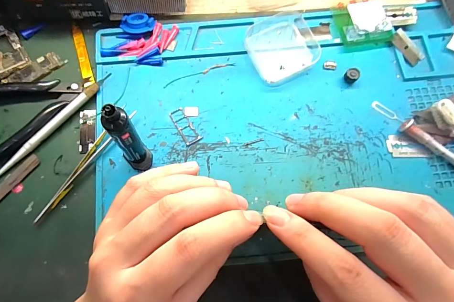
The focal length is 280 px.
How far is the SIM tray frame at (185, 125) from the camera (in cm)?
26.7
